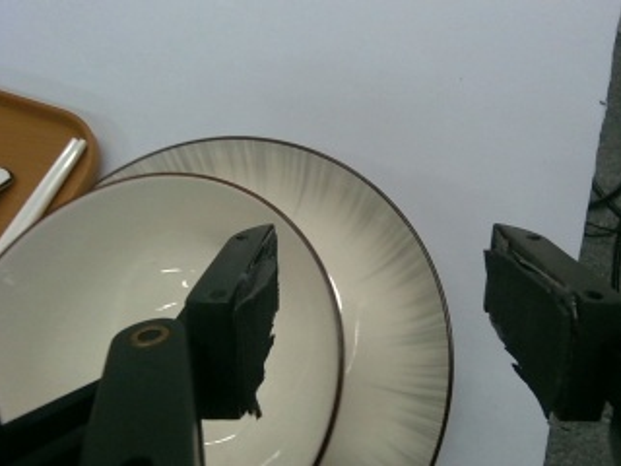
which of point (391, 28) and point (288, 420) does the camera see from farther away
(1) point (288, 420) (2) point (391, 28)
=> 2
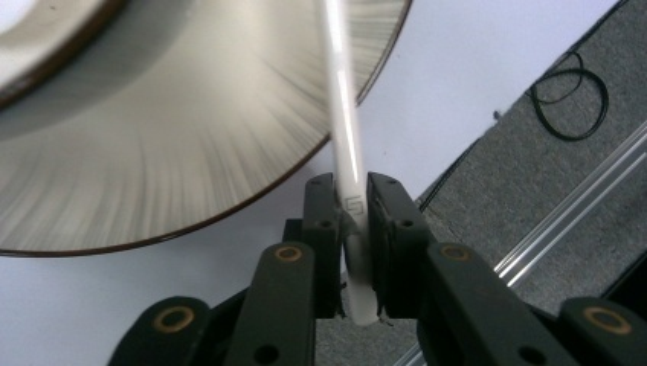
which of point (457, 109) and point (588, 252) does the camera see from farther away
(1) point (457, 109) (2) point (588, 252)
=> 2
